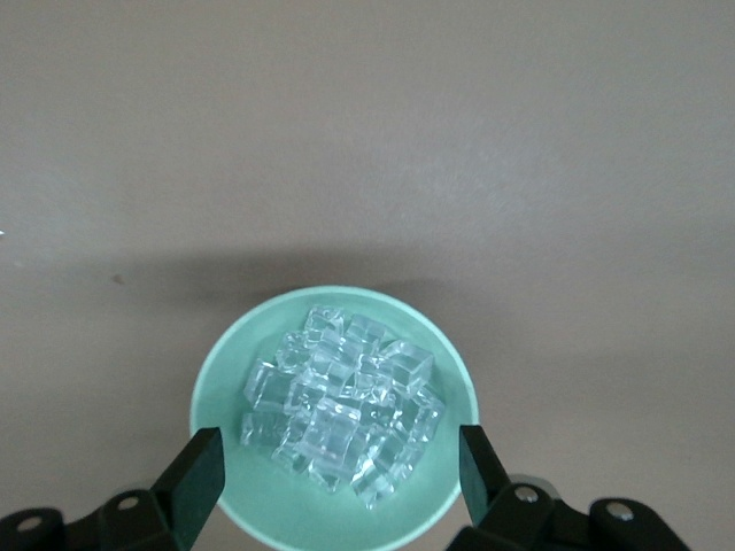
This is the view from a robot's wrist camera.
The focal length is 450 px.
The gripper's remaining advance to be level with the bowl at pixel (219, 379) is 5 cm.
The bowl at pixel (219, 379) lies to the gripper's left.
